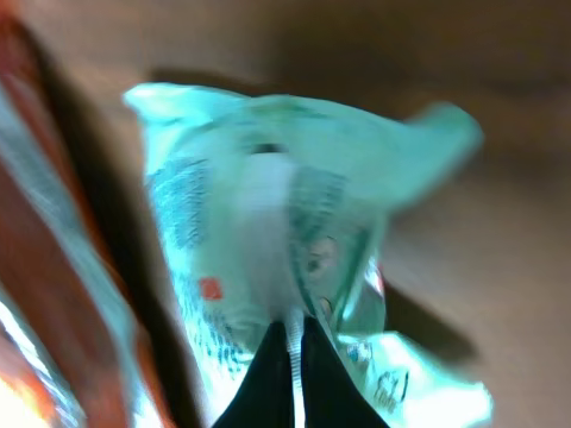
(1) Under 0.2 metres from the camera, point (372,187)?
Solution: Yes
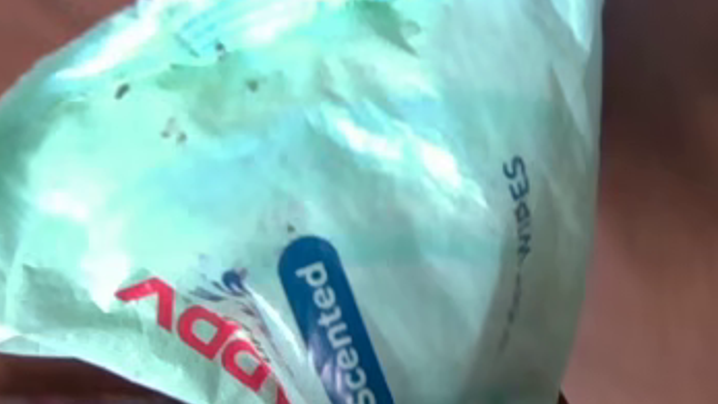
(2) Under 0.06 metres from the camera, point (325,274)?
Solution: No
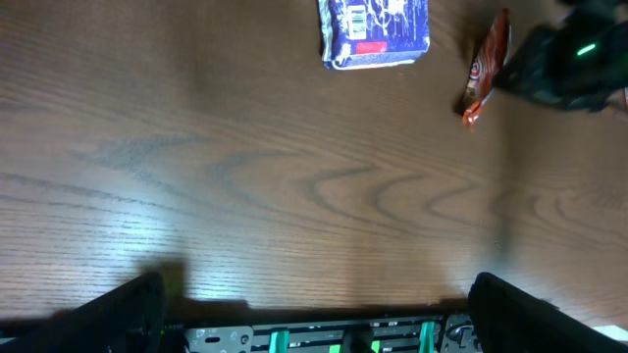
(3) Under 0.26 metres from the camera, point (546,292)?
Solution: No
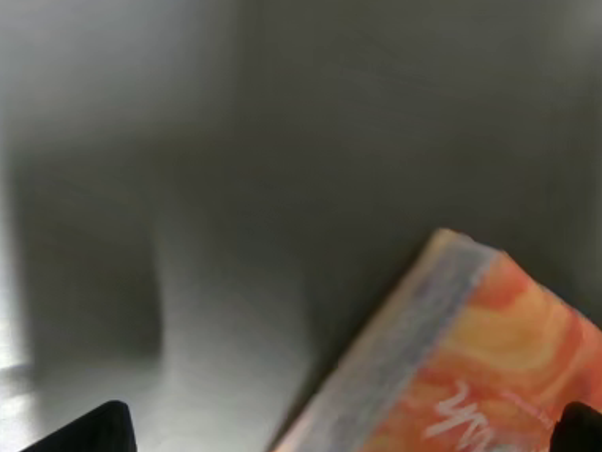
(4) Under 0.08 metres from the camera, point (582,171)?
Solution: No
